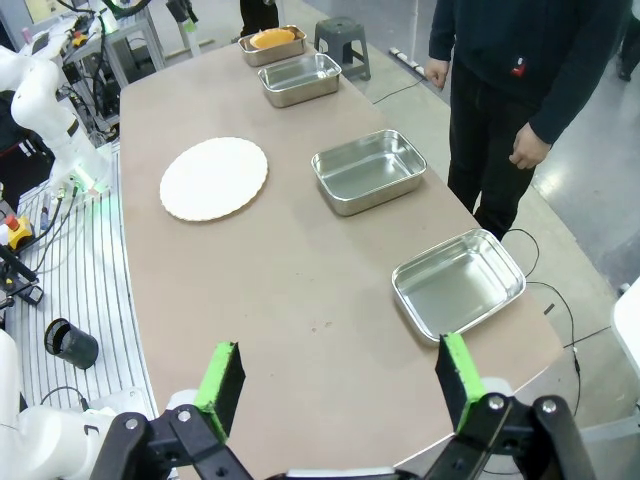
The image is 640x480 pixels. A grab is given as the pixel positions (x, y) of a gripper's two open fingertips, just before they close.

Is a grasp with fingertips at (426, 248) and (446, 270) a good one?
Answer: Yes

